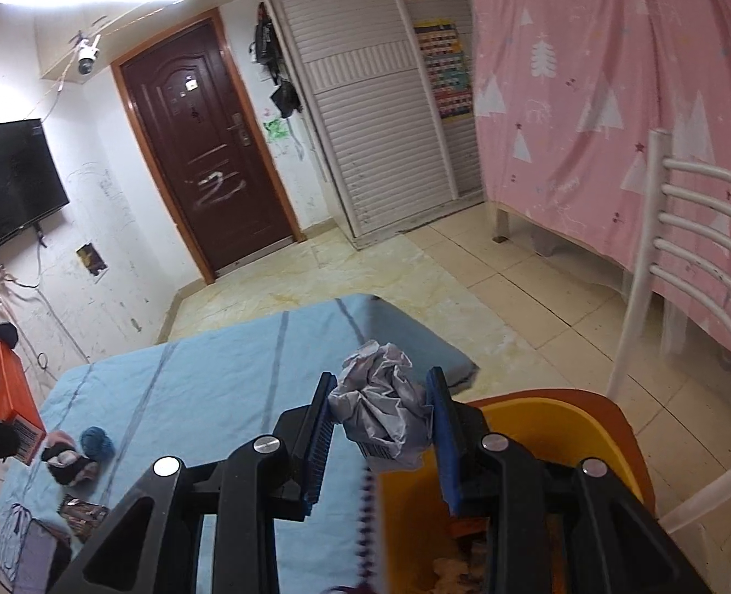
### Need the closer of pixel [186, 248] and pixel [501, 323] to the camera.
pixel [501, 323]

### Guess how far pixel [407, 277] is from the lens. I need it in cm.
174

### Quick one: depth of pixel [234, 185]? I need it in cm.
232

### Find the distance between pixel [161, 258] and the camera. I need it in cm.
235

